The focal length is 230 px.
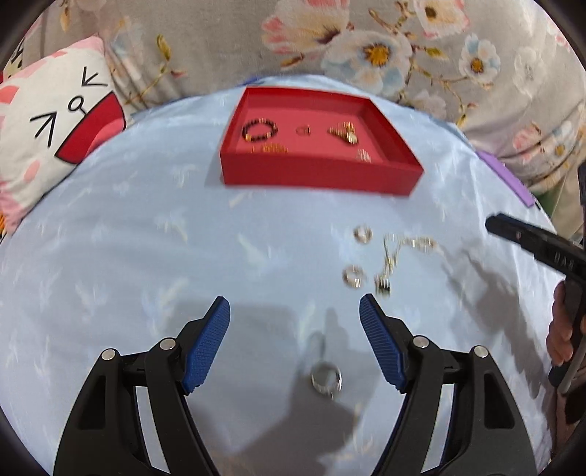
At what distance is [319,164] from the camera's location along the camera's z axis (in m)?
0.23

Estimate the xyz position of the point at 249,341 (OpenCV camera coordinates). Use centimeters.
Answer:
(-2.9, 7.0, 13.9)

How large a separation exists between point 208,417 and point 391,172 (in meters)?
0.29

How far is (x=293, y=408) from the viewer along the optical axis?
111 millimetres

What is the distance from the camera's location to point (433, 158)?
14.26 inches

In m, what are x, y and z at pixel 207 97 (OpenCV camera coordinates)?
(-0.189, -0.308, 0.399)

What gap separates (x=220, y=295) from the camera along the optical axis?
0.16m

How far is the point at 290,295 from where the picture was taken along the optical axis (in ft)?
0.55

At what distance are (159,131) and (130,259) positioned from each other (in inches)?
10.80

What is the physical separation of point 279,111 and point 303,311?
367mm

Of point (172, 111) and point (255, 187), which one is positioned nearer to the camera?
point (255, 187)

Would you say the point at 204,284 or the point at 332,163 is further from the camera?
the point at 332,163

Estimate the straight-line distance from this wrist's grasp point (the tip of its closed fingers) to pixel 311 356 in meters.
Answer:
0.05

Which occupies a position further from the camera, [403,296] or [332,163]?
[332,163]

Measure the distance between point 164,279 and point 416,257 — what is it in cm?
23.6

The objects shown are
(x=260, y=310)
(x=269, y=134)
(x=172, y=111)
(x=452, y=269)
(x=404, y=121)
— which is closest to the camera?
(x=260, y=310)

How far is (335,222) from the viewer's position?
0.23 m

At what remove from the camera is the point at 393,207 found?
0.836ft

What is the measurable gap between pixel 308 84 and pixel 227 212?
1.265 ft

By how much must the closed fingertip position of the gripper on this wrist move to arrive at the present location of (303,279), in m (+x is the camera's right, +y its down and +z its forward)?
(0.008, -0.002, 0.047)

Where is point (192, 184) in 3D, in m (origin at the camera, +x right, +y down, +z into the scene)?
(-0.120, -0.063, 0.245)

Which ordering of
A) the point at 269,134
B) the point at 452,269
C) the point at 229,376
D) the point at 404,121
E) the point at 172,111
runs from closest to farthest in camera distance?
the point at 229,376 → the point at 452,269 → the point at 269,134 → the point at 172,111 → the point at 404,121

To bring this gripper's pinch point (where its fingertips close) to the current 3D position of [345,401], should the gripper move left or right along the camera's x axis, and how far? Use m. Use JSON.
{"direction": "right", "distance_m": 0.034}

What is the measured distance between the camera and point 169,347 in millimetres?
66

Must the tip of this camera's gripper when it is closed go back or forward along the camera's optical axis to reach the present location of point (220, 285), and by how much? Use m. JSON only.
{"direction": "forward", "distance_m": 0.035}

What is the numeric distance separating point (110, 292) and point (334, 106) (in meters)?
0.46

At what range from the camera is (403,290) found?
0.583 ft
